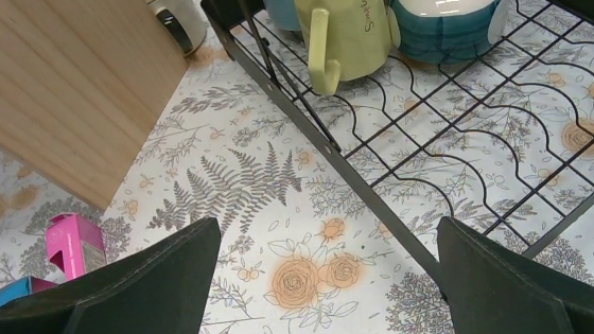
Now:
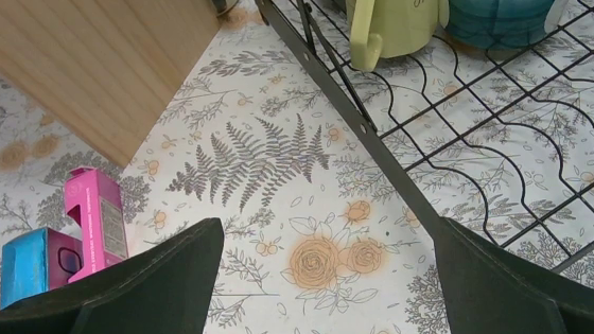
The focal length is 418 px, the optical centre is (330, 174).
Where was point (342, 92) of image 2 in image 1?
[305, 118]
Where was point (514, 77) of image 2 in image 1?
[468, 88]
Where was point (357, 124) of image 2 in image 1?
[323, 146]
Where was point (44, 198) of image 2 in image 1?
[26, 249]
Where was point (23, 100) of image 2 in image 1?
[0, 154]
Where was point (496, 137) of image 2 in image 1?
[457, 144]
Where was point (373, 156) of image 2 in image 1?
[342, 175]
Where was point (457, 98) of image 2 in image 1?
[417, 111]
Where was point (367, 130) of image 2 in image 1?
[332, 151]
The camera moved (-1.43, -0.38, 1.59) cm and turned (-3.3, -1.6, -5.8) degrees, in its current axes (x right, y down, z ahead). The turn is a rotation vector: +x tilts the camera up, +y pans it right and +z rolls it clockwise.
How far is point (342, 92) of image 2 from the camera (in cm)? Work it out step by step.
Match in image 1: (305, 118)
Lens distortion: small
Corrected for the turn = (305, 118) rotated by (3.3, 1.6, 5.8) degrees = (324, 92)
Shift in x = 324 - 342 = -18 px
Pixels from centre = 324 - 330 = -6 px
Depth = (focal length * move right - pixels from centre * move ahead) / shift = (418 * (-1.43) - (-6) * 1.59) / (-18) = (-597.74 - (-9.54)) / (-18) = -588.2 / (-18) = 32.7 cm
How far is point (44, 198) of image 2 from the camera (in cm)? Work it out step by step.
Match in image 1: (26, 249)
Lens distortion: small
Corrected for the turn = (26, 249) rotated by (3.3, 1.6, 5.8) degrees = (41, 194)
Shift in y = 194 - 198 = -4 px, too small to triangulate
Depth by eye ~ 41.6 cm
